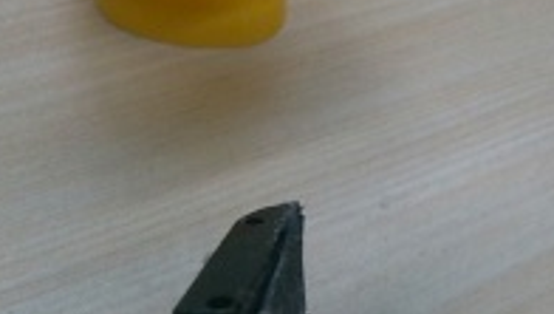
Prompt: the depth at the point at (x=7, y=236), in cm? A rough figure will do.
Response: 14 cm

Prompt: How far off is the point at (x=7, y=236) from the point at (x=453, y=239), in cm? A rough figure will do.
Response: 10 cm

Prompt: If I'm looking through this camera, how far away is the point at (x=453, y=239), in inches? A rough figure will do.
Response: 6 in

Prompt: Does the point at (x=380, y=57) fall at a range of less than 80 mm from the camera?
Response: no

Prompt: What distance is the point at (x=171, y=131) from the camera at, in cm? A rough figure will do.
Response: 16 cm

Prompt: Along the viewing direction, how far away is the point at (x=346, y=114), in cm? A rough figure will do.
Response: 17 cm

